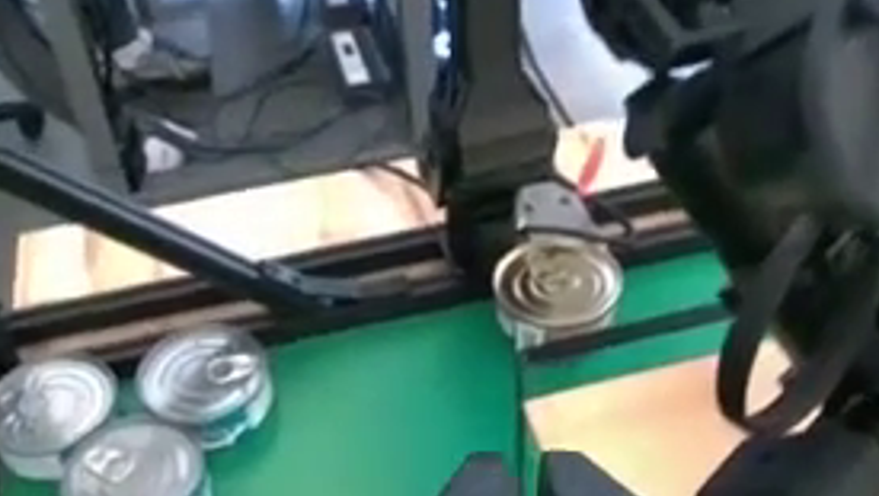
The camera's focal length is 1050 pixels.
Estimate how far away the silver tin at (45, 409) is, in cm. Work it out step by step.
Actual span ≈ 8.0 cm
Edges: (4, 459), (84, 364)
Span in pixels = √((84 − 4)² + (459 − 364)²) = 124 px
Distance from the camera = focal length × actual span / span in pixels = 1050 × 8.0 / 124 = 67.7 cm
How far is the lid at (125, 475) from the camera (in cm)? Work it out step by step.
Actual span ≈ 8.5 cm
Edges: (65, 475), (202, 475)
Span in pixels = 202 − 65 = 137 px
Distance from the camera = focal length × actual span / span in pixels = 1050 × 8.5 / 137 = 65.1 cm
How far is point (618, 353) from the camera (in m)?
0.731
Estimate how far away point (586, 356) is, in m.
0.731
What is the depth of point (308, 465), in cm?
67.6
